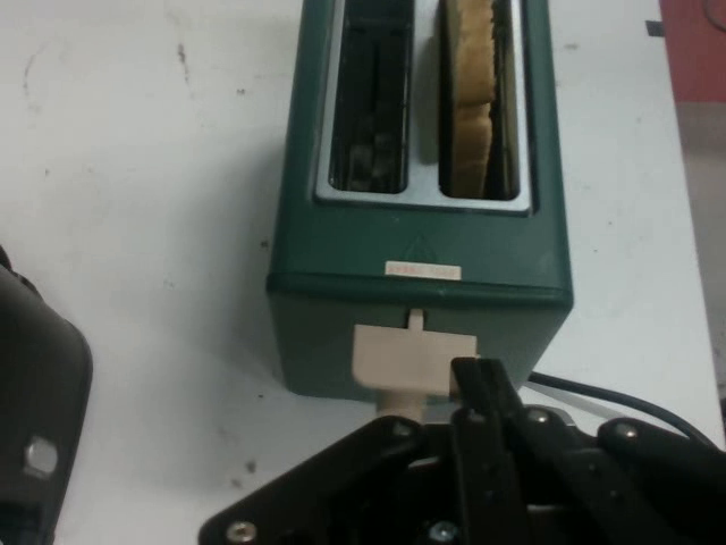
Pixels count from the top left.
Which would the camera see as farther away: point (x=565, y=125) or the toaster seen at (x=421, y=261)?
Point (x=565, y=125).
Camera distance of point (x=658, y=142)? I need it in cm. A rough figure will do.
51 cm.
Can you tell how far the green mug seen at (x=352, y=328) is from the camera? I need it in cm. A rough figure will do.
Not in frame.
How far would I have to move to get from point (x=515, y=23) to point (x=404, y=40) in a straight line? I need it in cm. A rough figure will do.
7 cm.
